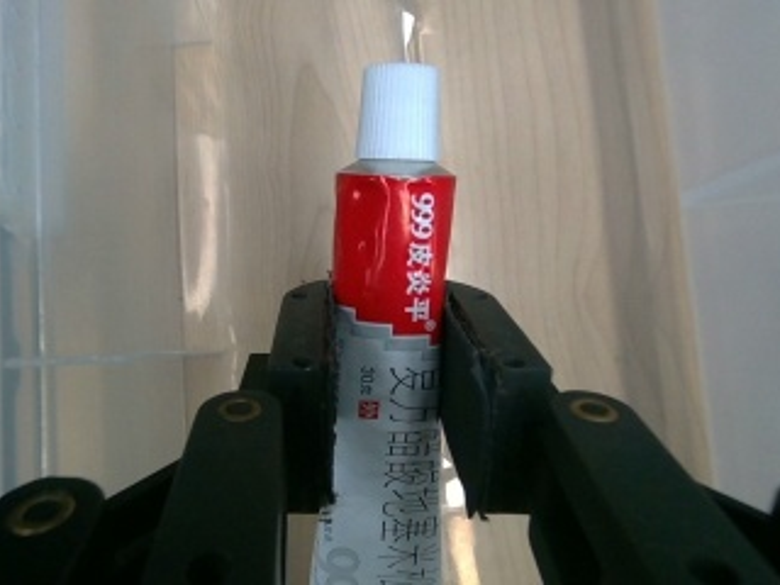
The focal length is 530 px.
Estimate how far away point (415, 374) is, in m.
0.09
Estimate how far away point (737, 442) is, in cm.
19.5
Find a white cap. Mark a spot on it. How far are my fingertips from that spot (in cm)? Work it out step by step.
Where the fingertips would meet: pixel (379, 323), depth: about 11.2 cm
White cap: pixel (398, 137), depth: about 8.9 cm
Forward = object depth - fingertip depth = 8.9 - 11.2 = -2.3 cm
Right of the fingertips: about 0.1 cm
Down from the fingertips: about -3.3 cm
Total distance = sqrt(forward^2 + right^2 + down^2) = sqrt((-2.3)^2 + 0.1^2 + (-3.3)^2) = 4.0 cm
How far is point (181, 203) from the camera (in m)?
0.20
